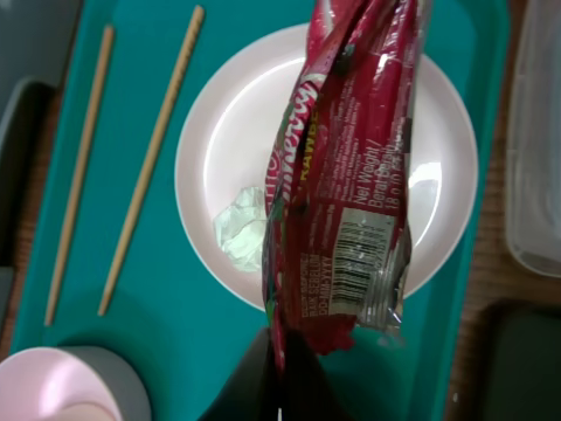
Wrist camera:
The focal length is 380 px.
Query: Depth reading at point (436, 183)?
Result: Approximately 9.1 inches.
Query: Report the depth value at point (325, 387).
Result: Approximately 2.5 inches.
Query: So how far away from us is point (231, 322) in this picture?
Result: Approximately 10.4 inches.
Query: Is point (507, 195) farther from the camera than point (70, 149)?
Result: Nope.
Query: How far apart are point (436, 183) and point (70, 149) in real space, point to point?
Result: Approximately 10.8 inches.
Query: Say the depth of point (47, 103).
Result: Approximately 12.5 inches.
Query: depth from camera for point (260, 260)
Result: Approximately 9.0 inches.
